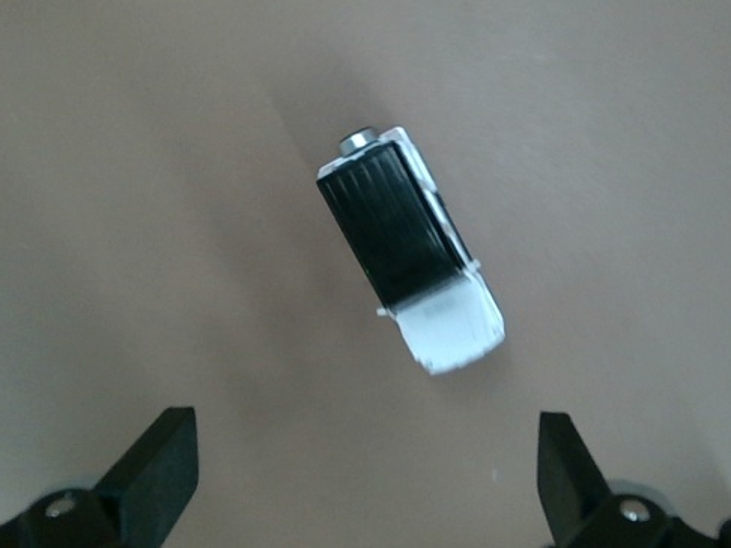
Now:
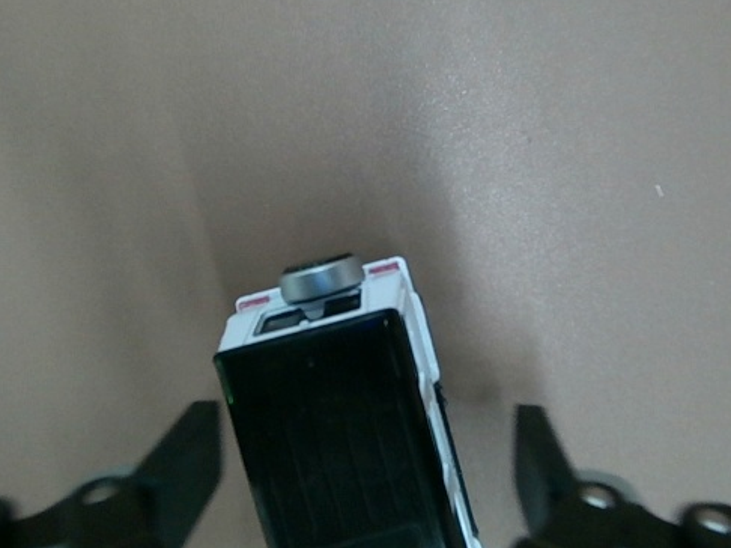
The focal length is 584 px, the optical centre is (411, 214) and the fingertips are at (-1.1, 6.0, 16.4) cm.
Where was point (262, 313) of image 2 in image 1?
[333, 169]
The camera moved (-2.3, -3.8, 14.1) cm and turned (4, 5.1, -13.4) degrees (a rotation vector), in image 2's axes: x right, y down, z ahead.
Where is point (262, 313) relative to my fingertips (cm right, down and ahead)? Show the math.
Match in image 1: (333, 169)
Lens distortion: small
Without the rotation = (333, 169) rotated by (-4, -5.1, 13.4) degrees = (288, 186)
Parallax in y = 186 - 313 = -127 px
Pixels from centre = 186 - 214 = -28 px
Depth = (focal length · move down - pixels from centre · move ahead) / parallax = (584 · (-3.8) - (-28) · 14.1) / (-127) = (-2219.2 - (-394.8)) / (-127) = -1824.4 / (-127) = 14.4 cm
Right of the camera = (x - centre x) · depth / focal length = (262 - 411) · 14.4 / 584 = -3.7 cm
Down from the camera = (y - centre y) · depth / focal length = (313 - 214) · 14.4 / 584 = 2.4 cm
From the fingertips = (right, down, depth) - fingertips = (-3.7, 2.4, 14.4) - (-1.1, 6.0, 16.4) = (-2.6, -3.6, -2.0) cm
Would the fingertips close on that exact spot? no
